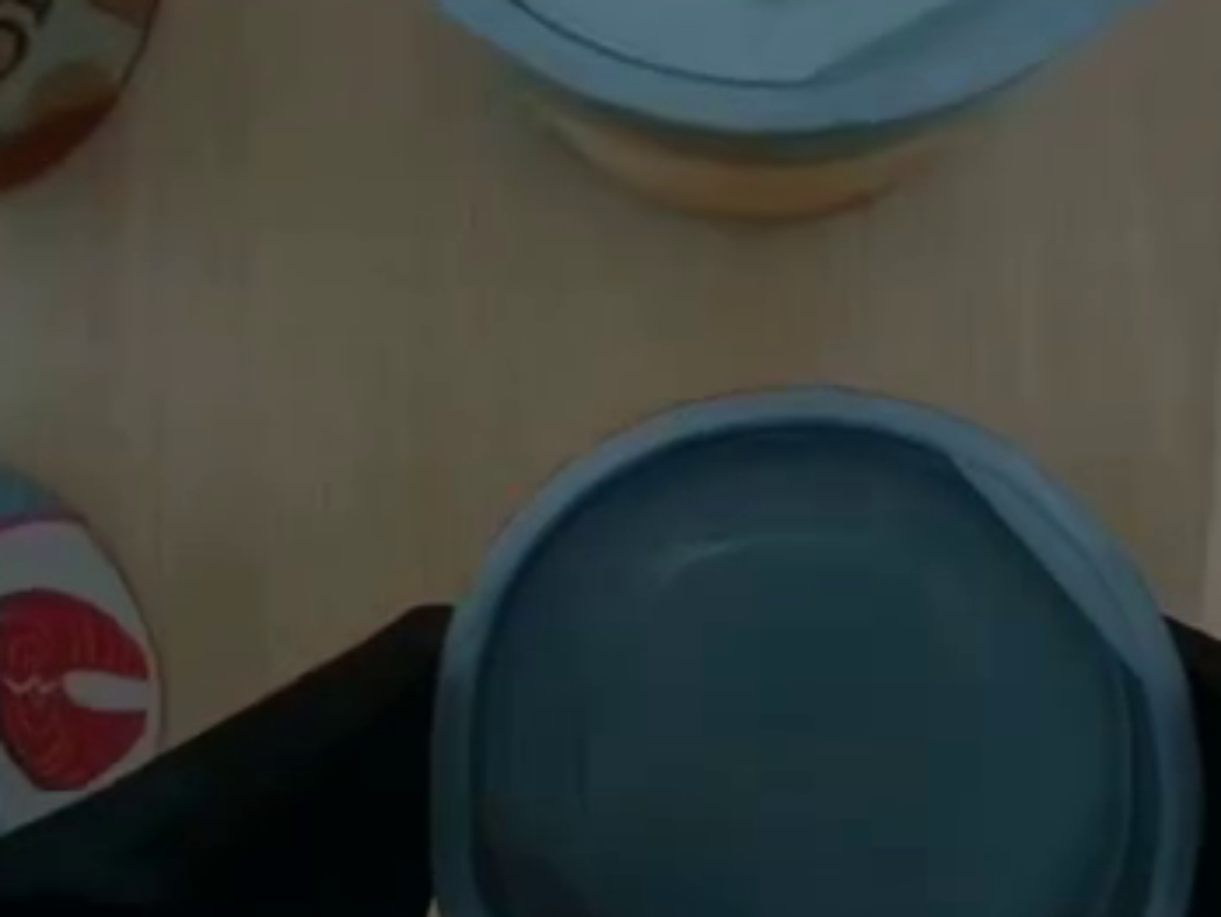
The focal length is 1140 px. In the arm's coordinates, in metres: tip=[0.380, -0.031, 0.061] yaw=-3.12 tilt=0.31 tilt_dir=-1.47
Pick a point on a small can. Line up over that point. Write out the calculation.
Small can: pixel (806, 729)
Going straight down, the gripper lands at: (815, 678)
Gap right in the picture ≈ -0.002 m
Gap up in the picture ≈ -0.001 m
Picture right, in the arm's axes = (cos(yaw), sin(yaw)) = (cos(-3.12), sin(-3.12)) = (-1.000, -0.022)
Picture up, in the arm's axes = (-sin(yaw), cos(yaw)) = (0.022, -1.000)
Move = gap right × picture right + gap up × picture up = -0.002 × (-1.000, -0.022) + (-0.001) × (0.022, -1.000) = (0.002, 0.001) m
New position = tip + move = (0.380, -0.031) + (0.002, 0.001) = (0.382, -0.030) m
Length of the move = √(0.002² + 0.001²) = 0.002 m
Already lined up (within 0.02 m)? 0.002 < 0.02, so yes
